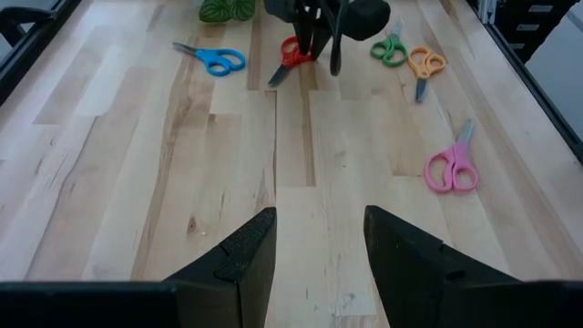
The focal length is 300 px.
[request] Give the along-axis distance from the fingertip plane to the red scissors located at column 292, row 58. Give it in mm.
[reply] 372 mm
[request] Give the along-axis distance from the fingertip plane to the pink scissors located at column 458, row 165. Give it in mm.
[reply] 220 mm
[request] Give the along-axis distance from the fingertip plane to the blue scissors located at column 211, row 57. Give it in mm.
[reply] 371 mm
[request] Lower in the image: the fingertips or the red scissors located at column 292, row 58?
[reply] the fingertips
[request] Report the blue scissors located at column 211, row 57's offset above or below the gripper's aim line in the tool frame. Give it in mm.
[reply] up 58 mm
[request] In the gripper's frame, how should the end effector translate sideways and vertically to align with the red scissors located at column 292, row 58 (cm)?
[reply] left 1.3 cm, then up 5.7 cm
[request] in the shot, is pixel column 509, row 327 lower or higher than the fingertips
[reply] lower
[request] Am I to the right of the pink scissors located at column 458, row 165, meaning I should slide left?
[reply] no
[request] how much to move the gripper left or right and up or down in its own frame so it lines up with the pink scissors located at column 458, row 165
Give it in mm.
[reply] right 177 mm, then down 58 mm
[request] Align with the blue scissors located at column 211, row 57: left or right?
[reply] left
